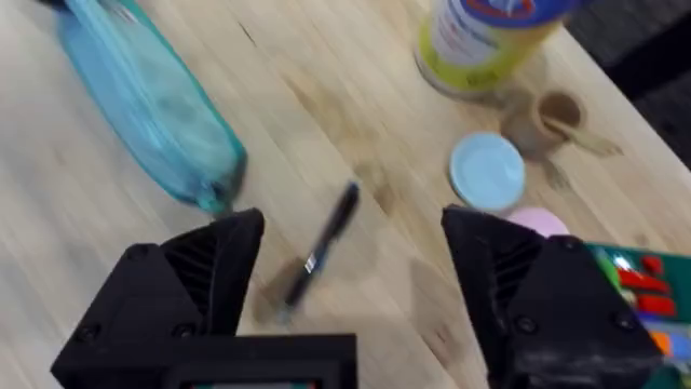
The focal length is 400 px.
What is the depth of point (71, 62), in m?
0.378
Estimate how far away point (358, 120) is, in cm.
40.4
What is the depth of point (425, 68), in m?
0.412
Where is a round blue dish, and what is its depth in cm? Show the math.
Location: (486, 166)
Endpoints: (449, 172), (524, 172)
Apparent span = 524 - 449 = 75 px
Actual span ≈ 7.8 cm
Depth = focal length · actual span / apparent span = 400 · 7.8 / 75 = 41.6 cm
